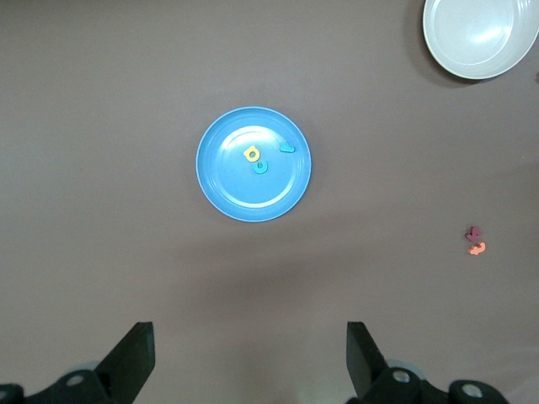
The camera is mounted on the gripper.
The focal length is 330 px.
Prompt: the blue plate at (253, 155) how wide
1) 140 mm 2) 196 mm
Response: 2

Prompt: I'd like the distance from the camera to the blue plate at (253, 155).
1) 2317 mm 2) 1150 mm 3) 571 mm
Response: 3

